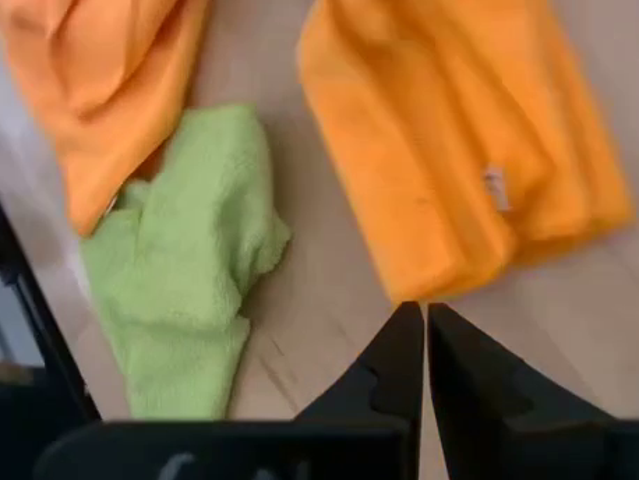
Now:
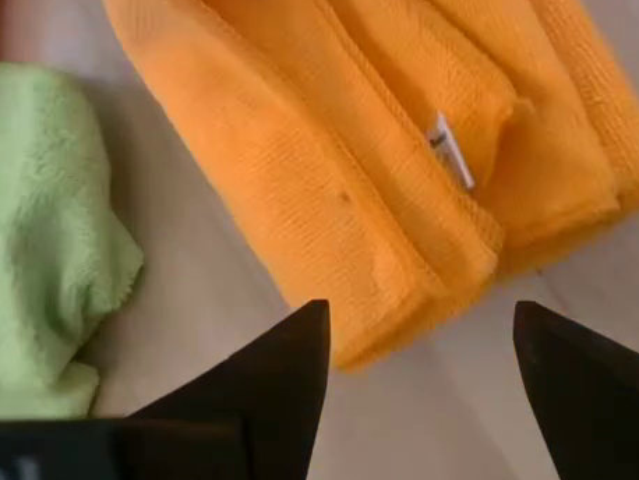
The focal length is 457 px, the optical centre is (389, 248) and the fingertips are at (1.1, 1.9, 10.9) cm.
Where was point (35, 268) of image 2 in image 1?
[226, 235]
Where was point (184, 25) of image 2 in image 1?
[349, 73]
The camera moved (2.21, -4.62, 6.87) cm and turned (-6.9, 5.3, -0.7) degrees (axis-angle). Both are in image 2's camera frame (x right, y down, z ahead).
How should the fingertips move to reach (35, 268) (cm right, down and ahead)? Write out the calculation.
Match in image 1: (226, 235)
Lens distortion: small
With the camera's turn undone = (226, 235) rotated by (6.9, -5.3, 0.7) degrees = (175, 175)
Shift in x = 175 - 35 = 140 px
Pixels from centre = 175 - 389 = -214 px
Depth = (focal length * move right - pixels from centre * move ahead) / shift = (457 * 2.21 - (-214) * 6.87) / 140 = (1009.97 - (-1470.18)) / 140 = 2480.15 / 140 = 17.7 cm
Right of the camera: about -13.9 cm
Down from the camera: about 0.8 cm
From the fingertips = (right, down, depth) - fingertips = (-13.9, 0.8, 17.7) - (1.1, 1.9, 10.9) = (-15.0, -1.1, 6.8) cm
Would closing now pinch that exact spot? no
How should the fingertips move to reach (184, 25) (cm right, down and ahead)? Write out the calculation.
Match in image 1: (349, 73)
Lens distortion: small
With the camera's turn undone = (349, 73) rotated by (6.9, -5.3, 0.7) degrees = (305, 3)
Shift in x = 305 - 184 = 121 px
Pixels from centre = 305 - 389 = -84 px
Depth = (focal length * move right - pixels from centre * move ahead) / shift = (457 * 2.21 - (-84) * 6.87) / 121 = (1009.97 - (-577.08)) / 121 = 1587.05 / 121 = 13.1 cm
Right of the camera = (x - centre x) * depth / focal length = (184 - 389) * 13.1 / 457 = -5.9 cm
Down from the camera = (y - centre y) * depth / focal length = (25 - 248) * 13.1 / 457 = -6.4 cm
From the fingertips = (right, down, depth) - fingertips = (-5.9, -6.4, 13.1) - (1.1, 1.9, 10.9) = (-7.0, -8.3, 2.2) cm
Would closing now pinch that exact spot? no
